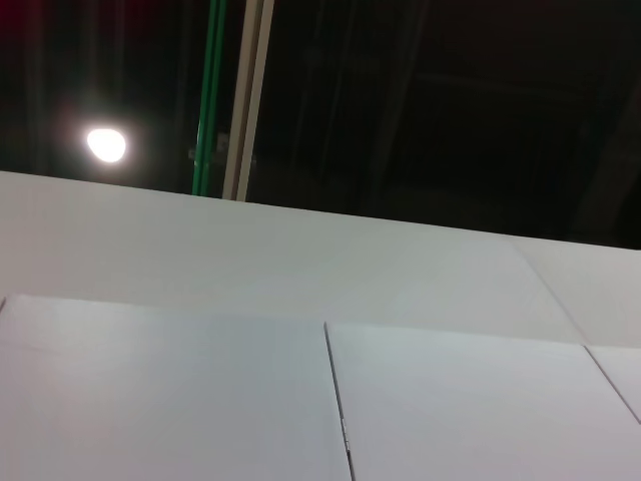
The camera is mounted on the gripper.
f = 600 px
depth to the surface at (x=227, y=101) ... 226.7 cm
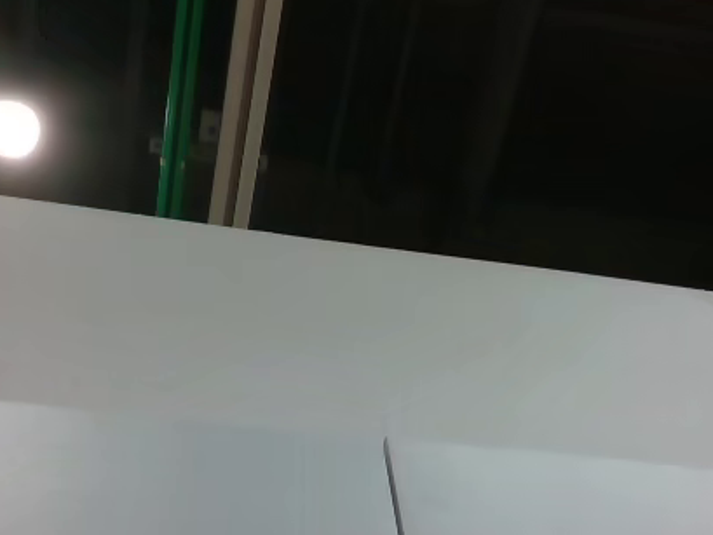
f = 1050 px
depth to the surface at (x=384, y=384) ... 90.4 cm
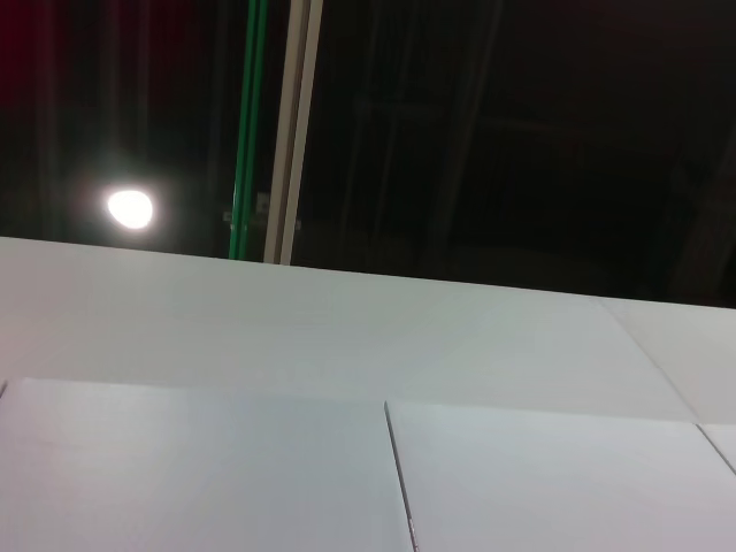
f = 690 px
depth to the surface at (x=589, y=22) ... 221.3 cm
